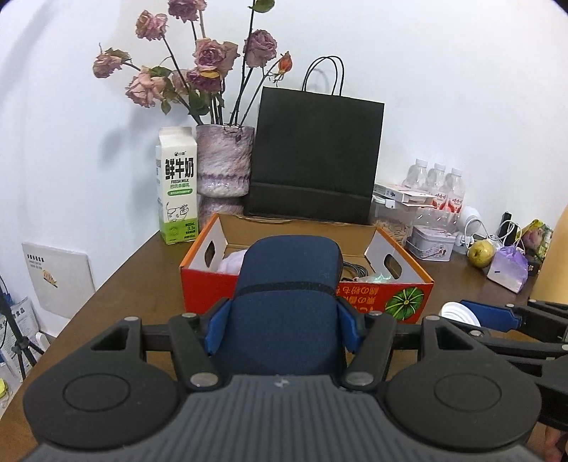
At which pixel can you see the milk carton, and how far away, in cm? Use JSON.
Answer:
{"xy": [176, 185], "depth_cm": 47.9}

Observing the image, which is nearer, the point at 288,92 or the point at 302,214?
the point at 288,92

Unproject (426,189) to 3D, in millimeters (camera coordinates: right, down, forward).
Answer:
(383, -127, 622)

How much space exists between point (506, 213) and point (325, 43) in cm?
77.1

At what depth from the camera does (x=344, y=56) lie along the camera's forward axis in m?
0.525

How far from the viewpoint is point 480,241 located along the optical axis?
54.3cm

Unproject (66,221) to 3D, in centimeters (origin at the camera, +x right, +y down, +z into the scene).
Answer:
(-72.5, -5.4, 67.2)

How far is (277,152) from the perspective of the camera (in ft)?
1.690

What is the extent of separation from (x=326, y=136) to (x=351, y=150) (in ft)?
0.190

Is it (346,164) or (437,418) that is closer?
(437,418)

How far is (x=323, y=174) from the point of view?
527mm

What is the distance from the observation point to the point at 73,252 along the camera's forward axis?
0.705 metres

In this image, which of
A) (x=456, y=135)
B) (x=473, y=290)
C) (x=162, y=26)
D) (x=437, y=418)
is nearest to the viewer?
(x=437, y=418)

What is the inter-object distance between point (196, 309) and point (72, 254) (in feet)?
2.406

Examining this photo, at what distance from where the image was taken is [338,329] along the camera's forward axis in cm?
12.0

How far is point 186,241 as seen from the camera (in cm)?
53.3

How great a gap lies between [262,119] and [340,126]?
15.7 cm

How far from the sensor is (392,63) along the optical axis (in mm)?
524
